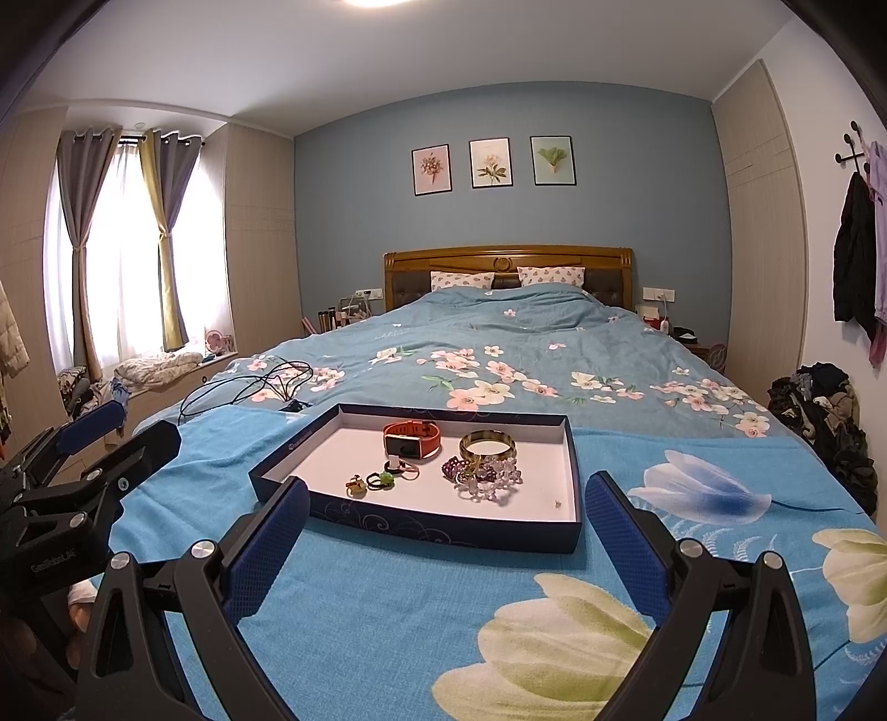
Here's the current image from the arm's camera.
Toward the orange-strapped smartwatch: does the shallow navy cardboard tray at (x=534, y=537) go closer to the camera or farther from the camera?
farther

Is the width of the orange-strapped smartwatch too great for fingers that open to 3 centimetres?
yes

